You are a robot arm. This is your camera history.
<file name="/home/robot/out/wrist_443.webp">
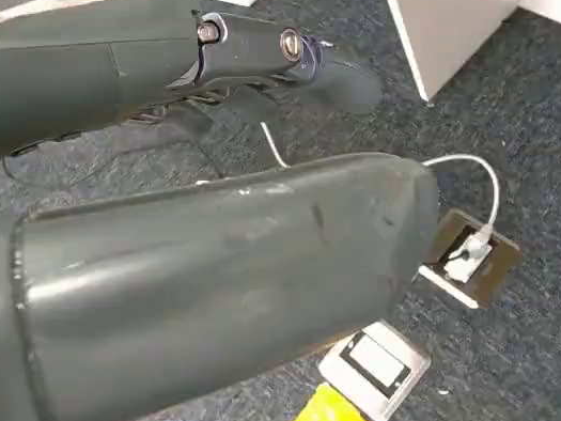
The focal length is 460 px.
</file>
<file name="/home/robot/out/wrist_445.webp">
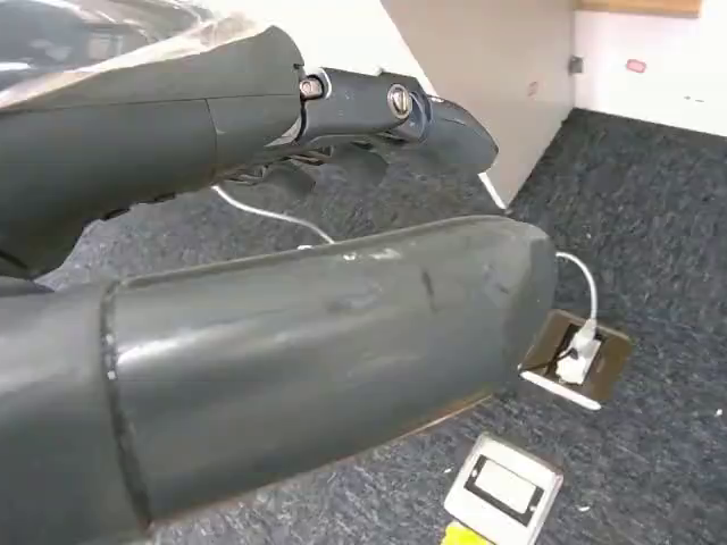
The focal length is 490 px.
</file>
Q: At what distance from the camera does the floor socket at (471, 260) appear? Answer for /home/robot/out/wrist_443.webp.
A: approx. 67.9 cm
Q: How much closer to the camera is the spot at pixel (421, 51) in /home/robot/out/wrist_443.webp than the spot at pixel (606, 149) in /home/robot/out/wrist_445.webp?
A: 15.3 cm
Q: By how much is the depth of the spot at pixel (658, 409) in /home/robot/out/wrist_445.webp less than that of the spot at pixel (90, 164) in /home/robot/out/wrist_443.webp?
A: 32.6 cm
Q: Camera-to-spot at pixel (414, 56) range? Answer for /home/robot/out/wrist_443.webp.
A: approx. 67.9 cm
